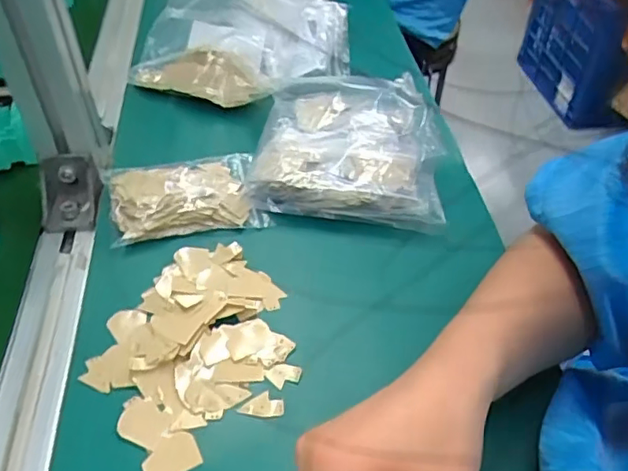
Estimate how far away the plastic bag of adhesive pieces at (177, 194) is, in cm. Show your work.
Edges: (113, 244), (272, 223)
Actual size ~ 12.2 cm
Size in pixels = sqrt((272 - 113)**2 + (244 - 223)**2) = 160 px
Focal length ~ 570 px
Depth = focal length * actual size / size in pixels = 570 * 12.2 / 160 = 43.5 cm
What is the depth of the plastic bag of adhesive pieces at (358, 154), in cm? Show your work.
Edges: (255, 152), (442, 152)
Actual size ~ 15.7 cm
Size in pixels = 442 - 255 = 187 px
Depth = focal length * actual size / size in pixels = 570 * 15.7 / 187 = 47.9 cm
